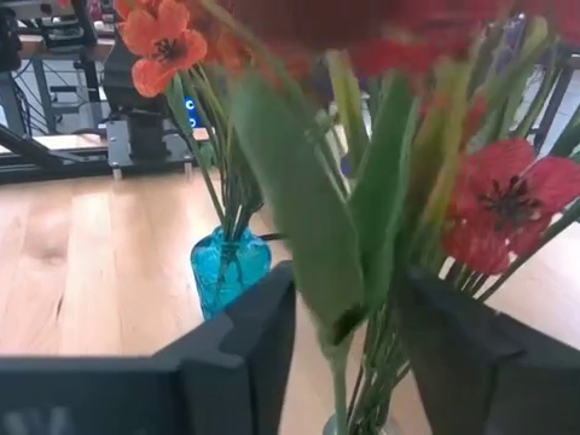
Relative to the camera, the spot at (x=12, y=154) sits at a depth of 23.7 inches.
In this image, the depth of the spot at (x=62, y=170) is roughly 23.1 inches.
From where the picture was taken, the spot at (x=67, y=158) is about 23.4 inches away.
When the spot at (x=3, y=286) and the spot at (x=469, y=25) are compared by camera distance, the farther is the spot at (x=3, y=286).
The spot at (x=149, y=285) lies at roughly 16.3 inches from the camera.
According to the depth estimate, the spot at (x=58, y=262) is 17.1 inches from the camera.
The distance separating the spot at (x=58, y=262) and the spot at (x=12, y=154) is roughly 10.8 inches.
